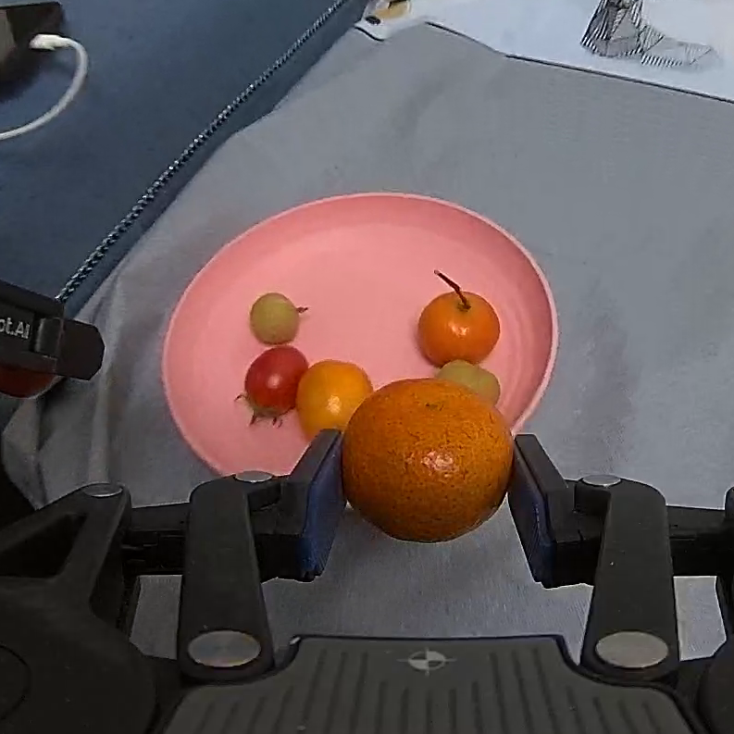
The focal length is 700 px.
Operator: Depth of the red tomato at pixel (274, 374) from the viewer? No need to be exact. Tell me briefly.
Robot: Close to 32 cm.
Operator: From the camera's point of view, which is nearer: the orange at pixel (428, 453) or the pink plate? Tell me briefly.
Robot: The orange sits closer.
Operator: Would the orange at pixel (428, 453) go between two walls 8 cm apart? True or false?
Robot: True.
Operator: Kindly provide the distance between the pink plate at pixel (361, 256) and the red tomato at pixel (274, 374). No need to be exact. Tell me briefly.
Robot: It's about 10 cm.
